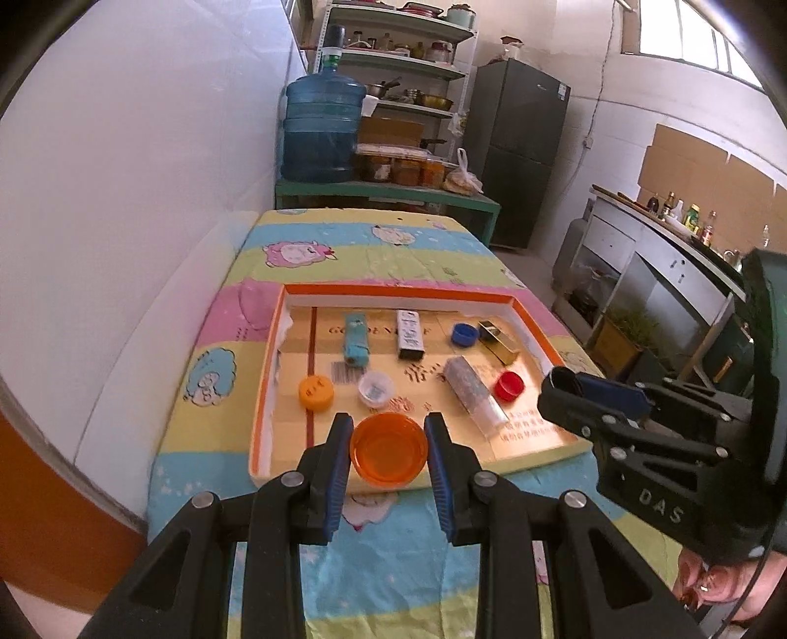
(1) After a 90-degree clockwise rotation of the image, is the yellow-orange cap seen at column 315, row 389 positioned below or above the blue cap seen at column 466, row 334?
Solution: above
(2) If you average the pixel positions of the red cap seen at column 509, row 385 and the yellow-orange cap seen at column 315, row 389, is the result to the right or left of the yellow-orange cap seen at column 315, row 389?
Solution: right
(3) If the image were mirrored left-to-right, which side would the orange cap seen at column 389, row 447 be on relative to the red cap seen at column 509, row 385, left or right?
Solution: right
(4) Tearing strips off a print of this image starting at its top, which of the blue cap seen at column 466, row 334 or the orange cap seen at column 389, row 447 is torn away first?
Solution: the blue cap
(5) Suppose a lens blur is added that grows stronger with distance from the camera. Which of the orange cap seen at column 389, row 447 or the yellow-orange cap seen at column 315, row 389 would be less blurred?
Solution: the orange cap
